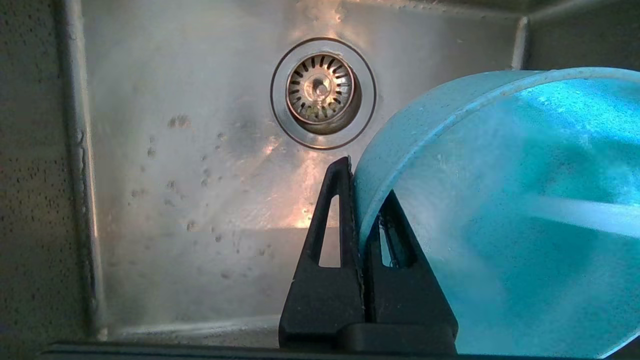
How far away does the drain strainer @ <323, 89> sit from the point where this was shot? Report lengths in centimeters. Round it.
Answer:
35 centimeters
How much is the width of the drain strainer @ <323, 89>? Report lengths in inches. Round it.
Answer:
5 inches
